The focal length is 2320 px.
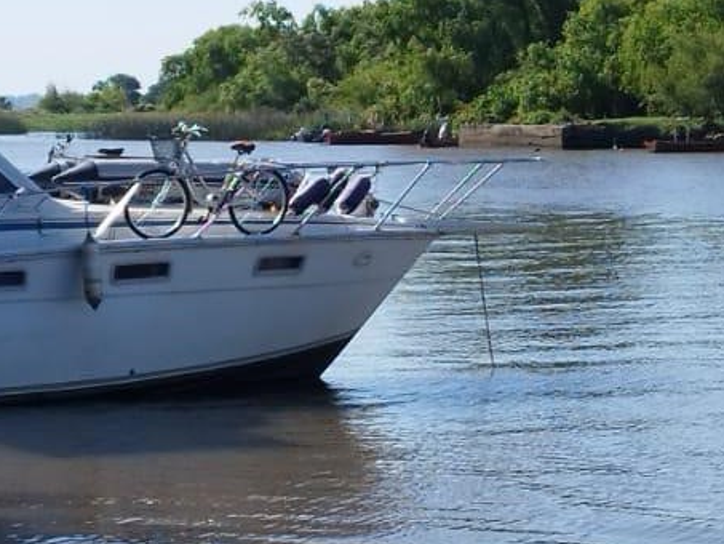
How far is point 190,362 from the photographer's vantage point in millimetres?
22153

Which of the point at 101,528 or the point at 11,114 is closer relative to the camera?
the point at 101,528

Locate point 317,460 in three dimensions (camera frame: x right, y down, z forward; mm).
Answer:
(-362, 1539, 19233)

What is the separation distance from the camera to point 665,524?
16198 mm

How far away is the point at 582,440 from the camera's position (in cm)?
1985

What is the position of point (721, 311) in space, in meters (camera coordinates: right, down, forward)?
(4.63, 0.51, 29.70)

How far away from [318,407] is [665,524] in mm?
6484

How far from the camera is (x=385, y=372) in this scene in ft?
81.0

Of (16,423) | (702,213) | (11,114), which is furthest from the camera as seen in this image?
(702,213)

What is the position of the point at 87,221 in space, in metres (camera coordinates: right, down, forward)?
(-2.56, -0.48, 21.84)

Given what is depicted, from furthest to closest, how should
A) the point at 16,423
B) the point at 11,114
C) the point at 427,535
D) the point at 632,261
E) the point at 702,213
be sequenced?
1. the point at 702,213
2. the point at 632,261
3. the point at 11,114
4. the point at 16,423
5. the point at 427,535

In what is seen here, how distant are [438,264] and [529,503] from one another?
21.6 meters

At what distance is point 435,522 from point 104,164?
15.3m

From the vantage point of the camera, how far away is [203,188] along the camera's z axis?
80.7 ft

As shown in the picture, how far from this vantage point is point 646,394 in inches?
886

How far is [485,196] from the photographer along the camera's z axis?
200 feet

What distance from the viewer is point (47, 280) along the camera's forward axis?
70.4ft

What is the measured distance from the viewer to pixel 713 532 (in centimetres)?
1590

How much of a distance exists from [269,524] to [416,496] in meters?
1.38

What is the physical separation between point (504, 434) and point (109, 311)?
155 inches

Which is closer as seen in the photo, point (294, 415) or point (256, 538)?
point (256, 538)

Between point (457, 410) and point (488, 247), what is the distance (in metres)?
20.3

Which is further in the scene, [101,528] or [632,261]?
[632,261]
